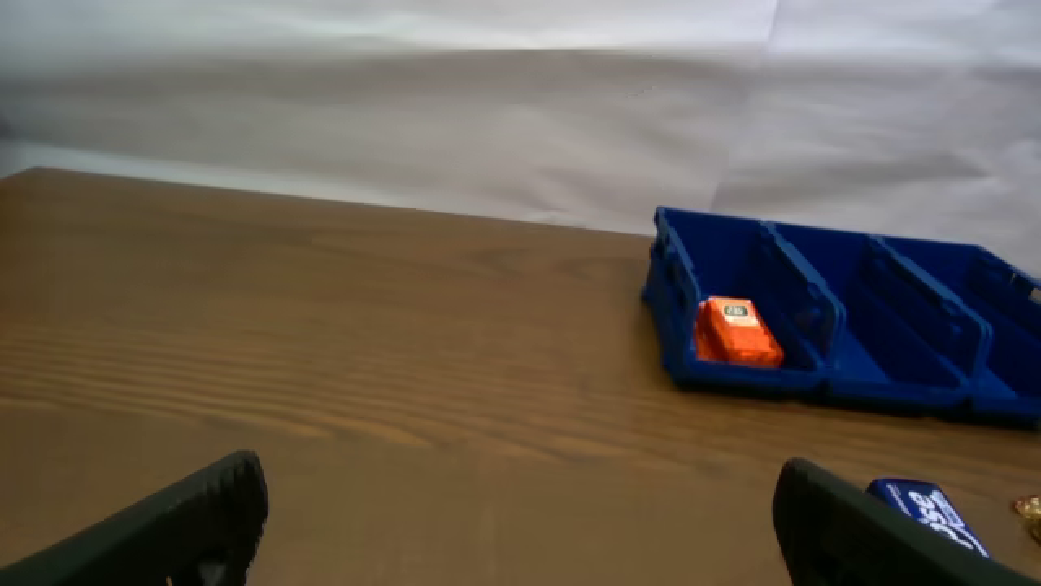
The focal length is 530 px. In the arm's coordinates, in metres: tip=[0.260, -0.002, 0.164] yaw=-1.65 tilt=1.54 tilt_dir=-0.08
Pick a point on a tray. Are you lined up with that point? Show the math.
Tray: at (976, 373)
Spot straight below the gripper: below the image
Gap right in the image: about 0.316 m
Gap up in the image: about 0.238 m
Image right, in the arm's axes = (cos(yaw), sin(yaw)) = (cos(-1.65), sin(-1.65)) = (-0.079, -0.997)
Image up, in the arm's axes = (-sin(yaw), cos(yaw)) = (0.997, -0.079)
Move = gap right * image right + gap up * image up = 0.316 * (-0.079, -0.997) + 0.238 * (0.997, -0.079) = (0.212, -0.334) m
Goal = tip + move = (0.260, -0.002) + (0.212, -0.334) = (0.472, -0.336) m
Length of the move = sqrt(0.212^2 + (-0.334)^2) = 0.396 m
Lined up (within 0.02 m)? 0.396 >= 0.02, so no
